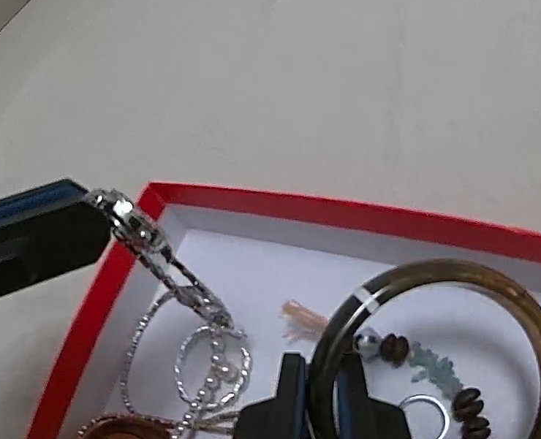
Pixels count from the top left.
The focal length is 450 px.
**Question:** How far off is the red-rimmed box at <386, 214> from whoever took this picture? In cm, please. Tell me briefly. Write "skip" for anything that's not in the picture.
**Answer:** Estimated at 15.0 centimetres.

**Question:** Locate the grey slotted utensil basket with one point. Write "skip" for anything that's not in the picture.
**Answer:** skip

